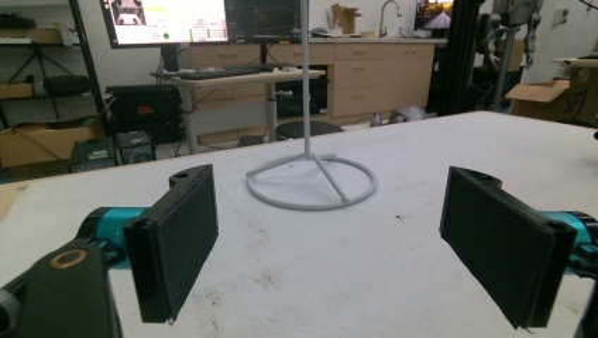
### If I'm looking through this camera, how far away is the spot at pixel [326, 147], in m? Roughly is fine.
Around 0.45 meters

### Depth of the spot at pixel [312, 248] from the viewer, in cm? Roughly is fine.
Around 23 centimeters

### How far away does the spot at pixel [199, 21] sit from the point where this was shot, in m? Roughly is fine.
Around 1.63 meters

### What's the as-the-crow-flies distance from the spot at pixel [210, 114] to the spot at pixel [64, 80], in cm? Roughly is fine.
Around 149 centimeters

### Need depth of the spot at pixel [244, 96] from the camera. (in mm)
Around 2604 millimeters

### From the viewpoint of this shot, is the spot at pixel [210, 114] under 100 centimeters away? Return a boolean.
False

